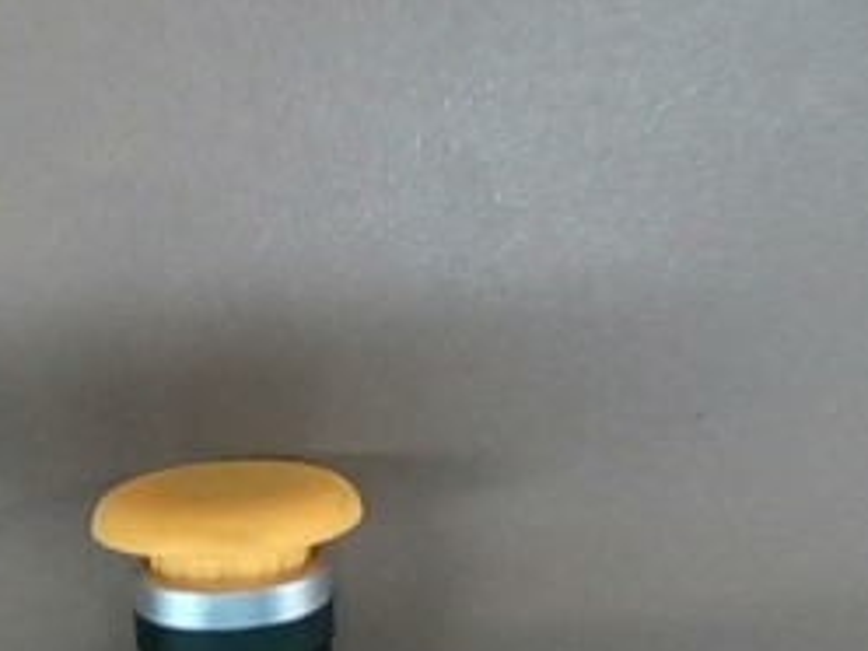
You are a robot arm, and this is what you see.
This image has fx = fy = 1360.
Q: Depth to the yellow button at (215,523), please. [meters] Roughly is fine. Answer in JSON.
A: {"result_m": 0.19}
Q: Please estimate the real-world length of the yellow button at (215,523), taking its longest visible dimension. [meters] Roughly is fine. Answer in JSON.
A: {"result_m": 0.04}
